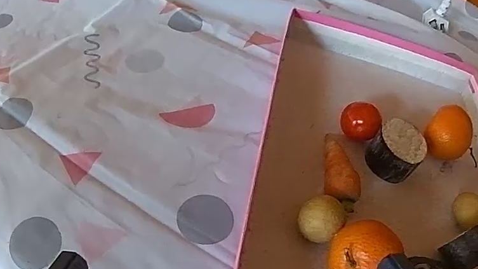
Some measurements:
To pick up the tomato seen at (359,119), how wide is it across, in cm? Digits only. 2.8
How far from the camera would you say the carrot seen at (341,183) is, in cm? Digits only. 21.0
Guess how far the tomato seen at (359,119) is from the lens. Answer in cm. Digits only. 24.4
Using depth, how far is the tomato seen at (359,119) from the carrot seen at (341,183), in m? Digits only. 0.055
